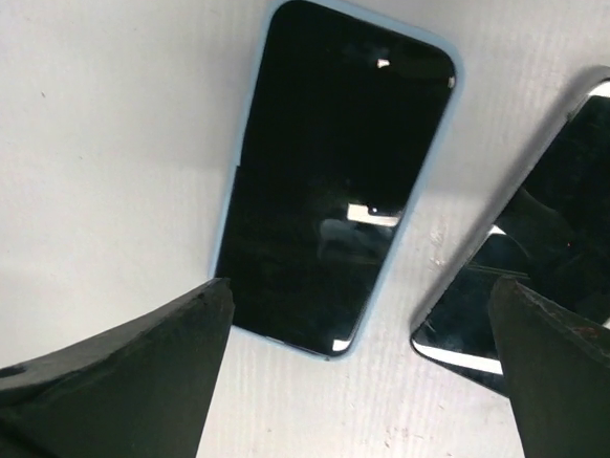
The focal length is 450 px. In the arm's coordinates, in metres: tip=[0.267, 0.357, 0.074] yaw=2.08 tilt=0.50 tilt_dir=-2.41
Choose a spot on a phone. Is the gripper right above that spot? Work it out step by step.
Phone: pixel (355, 86)
Where the gripper would land: (371, 227)
Error right in the image ≈ -0.006 m
Error up in the image ≈ 0.056 m
Image right, in the arm's axes = (cos(yaw), sin(yaw)) = (cos(2.08), sin(2.08)) = (-0.487, 0.873)
Image up, in the arm's axes = (-sin(yaw), cos(yaw)) = (-0.873, -0.487)
Move = error right * image right + error up * image up = -0.006 * (-0.487, 0.873) + 0.056 * (-0.873, -0.487) = (-0.046, -0.033) m
Target = tip + move = (0.267, 0.357) + (-0.046, -0.033) = (0.221, 0.324) m
Distance to move = sqrt((-0.046)^2 + (-0.033)^2) = 0.057 m
Lined up (within 0.02 m)? 0.057 >= 0.02, so no
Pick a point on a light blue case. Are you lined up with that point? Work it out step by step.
Light blue case: pixel (430, 39)
Where the gripper would land: (371, 227)
Error right in the image ≈ 0.021 m
Error up in the image ≈ 0.072 m
Image right, in the arm's axes = (cos(yaw), sin(yaw)) = (cos(2.08), sin(2.08)) = (-0.487, 0.873)
Image up, in the arm's axes = (-sin(yaw), cos(yaw)) = (-0.873, -0.487)
Move = error right * image right + error up * image up = 0.021 * (-0.487, 0.873) + 0.072 * (-0.873, -0.487) = (-0.073, -0.017) m
Target = tip + move = (0.267, 0.357) + (-0.073, -0.017) = (0.194, 0.340) m
Distance to move = sqrt((-0.073)^2 + (-0.017)^2) = 0.075 m
Lined up (within 0.02 m)? 0.075 >= 0.02, so no
